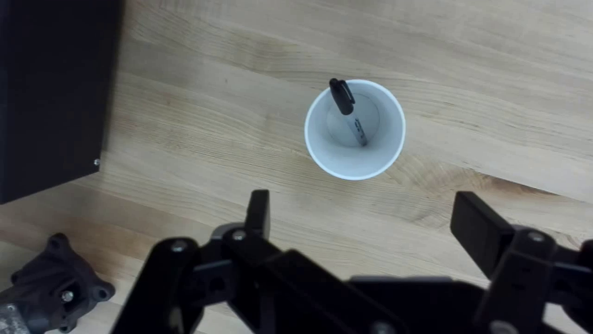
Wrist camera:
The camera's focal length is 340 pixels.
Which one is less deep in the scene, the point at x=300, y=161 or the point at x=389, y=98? The point at x=389, y=98.
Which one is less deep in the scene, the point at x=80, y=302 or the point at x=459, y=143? The point at x=459, y=143.
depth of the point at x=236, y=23 395mm.
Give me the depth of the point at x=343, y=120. 394mm.
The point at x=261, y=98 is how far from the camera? 411mm.
